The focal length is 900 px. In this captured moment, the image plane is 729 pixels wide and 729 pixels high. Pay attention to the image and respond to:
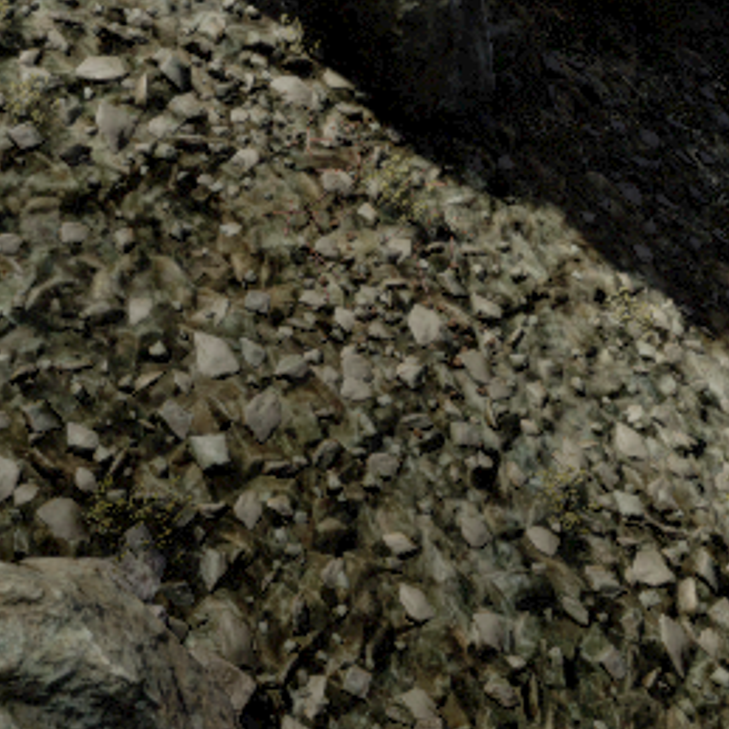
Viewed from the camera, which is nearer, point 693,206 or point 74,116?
point 74,116

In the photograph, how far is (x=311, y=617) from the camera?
380 centimetres

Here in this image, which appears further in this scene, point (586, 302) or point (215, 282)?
point (586, 302)

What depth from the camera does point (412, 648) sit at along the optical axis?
3961 mm

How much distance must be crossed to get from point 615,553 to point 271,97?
2.96 m

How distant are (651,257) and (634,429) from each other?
4.28 feet

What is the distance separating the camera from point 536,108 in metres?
6.23

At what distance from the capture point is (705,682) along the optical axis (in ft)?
15.2

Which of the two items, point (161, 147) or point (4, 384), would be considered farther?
point (161, 147)

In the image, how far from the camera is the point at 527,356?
5.02 metres

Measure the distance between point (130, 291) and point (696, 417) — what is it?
3205 mm

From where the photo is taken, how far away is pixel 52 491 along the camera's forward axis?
11.4 ft

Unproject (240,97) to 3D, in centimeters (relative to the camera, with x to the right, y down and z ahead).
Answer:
(-72, -155, 501)

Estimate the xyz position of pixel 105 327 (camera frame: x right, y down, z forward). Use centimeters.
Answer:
(-117, -17, 392)

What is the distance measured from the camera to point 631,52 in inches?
281

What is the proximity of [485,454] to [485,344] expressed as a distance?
63 centimetres

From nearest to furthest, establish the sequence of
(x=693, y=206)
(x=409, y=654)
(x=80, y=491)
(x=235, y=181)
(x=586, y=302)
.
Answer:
(x=80, y=491) < (x=409, y=654) < (x=235, y=181) < (x=586, y=302) < (x=693, y=206)

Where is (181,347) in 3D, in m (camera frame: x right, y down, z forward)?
(-0.85, -0.09, 4.06)

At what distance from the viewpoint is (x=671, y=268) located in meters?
6.03

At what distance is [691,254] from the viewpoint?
20.3 feet

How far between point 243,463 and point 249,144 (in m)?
1.87

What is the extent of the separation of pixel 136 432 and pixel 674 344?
3.30m

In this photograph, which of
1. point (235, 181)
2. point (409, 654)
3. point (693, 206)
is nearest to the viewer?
point (409, 654)
